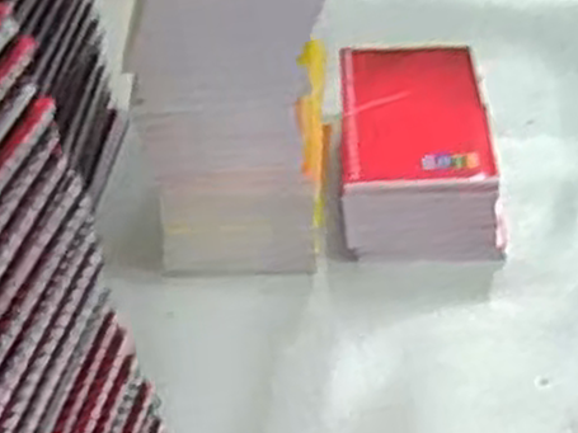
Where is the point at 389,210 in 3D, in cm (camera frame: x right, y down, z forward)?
(5.3, -0.3, 53.2)

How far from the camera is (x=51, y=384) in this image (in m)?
0.356

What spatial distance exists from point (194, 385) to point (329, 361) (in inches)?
2.64

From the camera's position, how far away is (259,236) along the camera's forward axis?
1.760 feet

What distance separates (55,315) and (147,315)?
0.164 m

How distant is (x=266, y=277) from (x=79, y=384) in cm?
18.1

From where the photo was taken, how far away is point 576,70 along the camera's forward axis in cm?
67.6

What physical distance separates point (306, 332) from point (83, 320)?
0.165m

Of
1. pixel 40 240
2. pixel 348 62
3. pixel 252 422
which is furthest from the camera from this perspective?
pixel 348 62

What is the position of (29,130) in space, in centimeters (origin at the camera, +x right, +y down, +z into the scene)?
(-8.4, -2.8, 33.3)

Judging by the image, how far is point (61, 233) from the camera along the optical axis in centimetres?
35.9

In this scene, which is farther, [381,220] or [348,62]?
[348,62]

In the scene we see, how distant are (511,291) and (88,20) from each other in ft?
0.829

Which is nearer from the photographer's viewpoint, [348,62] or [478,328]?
[478,328]

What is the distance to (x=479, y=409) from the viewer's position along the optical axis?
47.5cm

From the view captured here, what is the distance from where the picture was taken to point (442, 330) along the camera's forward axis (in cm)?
51.3

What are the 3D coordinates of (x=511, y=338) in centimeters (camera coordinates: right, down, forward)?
(11.1, 6.1, 50.4)

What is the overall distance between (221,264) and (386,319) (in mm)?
94

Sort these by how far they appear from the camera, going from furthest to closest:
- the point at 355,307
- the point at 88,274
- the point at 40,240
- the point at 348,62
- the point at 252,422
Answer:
the point at 348,62
the point at 355,307
the point at 252,422
the point at 88,274
the point at 40,240

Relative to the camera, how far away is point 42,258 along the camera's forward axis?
0.346 metres

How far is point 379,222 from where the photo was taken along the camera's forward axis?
536mm

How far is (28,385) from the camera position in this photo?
1.121ft

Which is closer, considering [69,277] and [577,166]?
[69,277]
